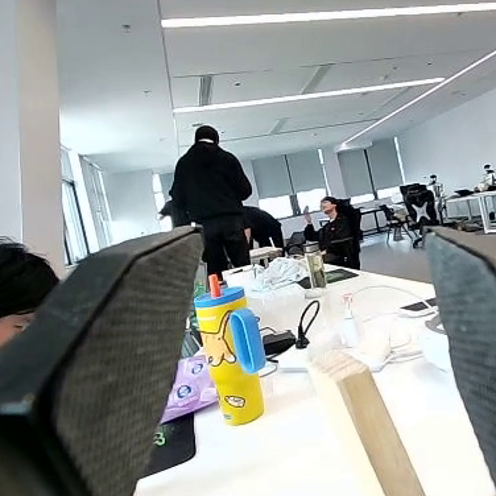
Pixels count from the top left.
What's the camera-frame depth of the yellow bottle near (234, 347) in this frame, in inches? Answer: About 24.7 in.
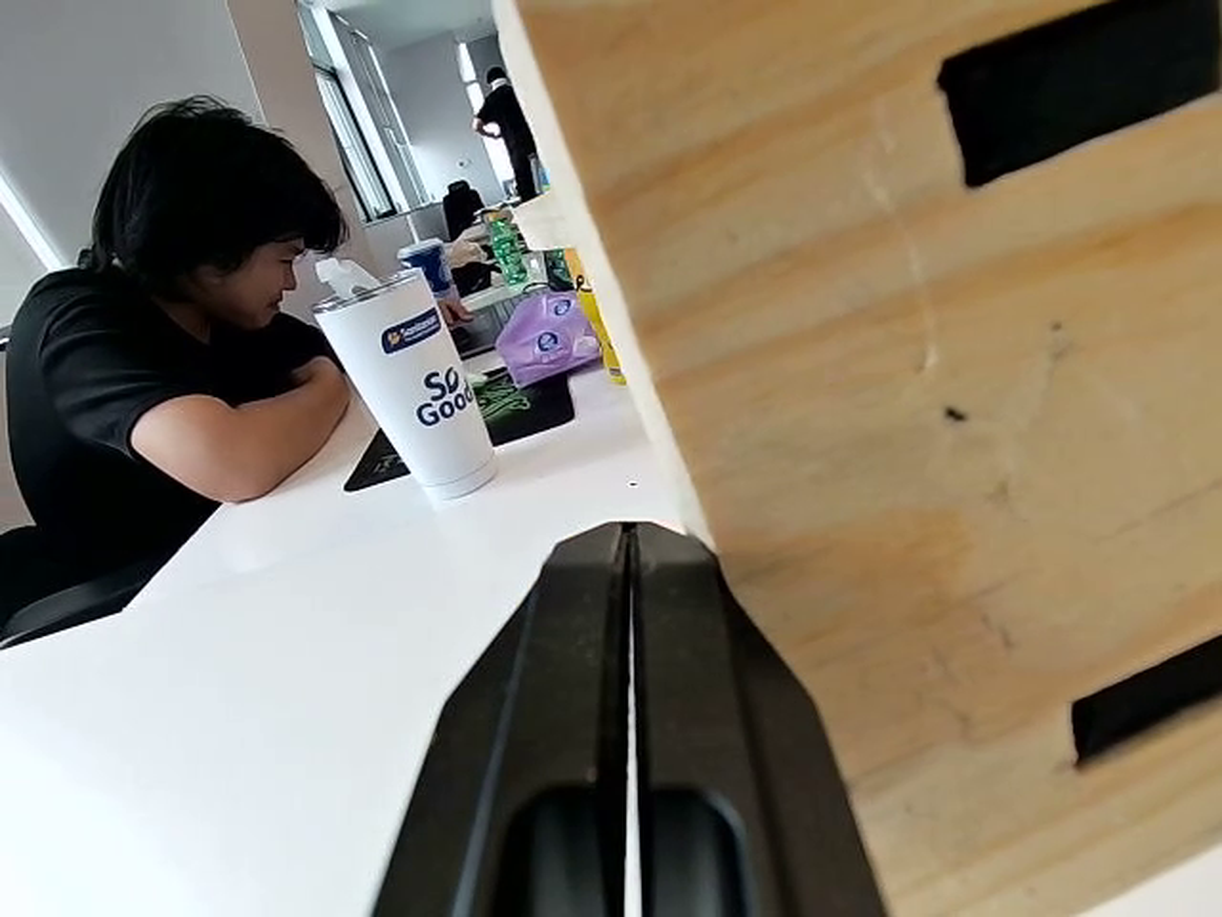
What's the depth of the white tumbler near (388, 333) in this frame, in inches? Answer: About 16.3 in.
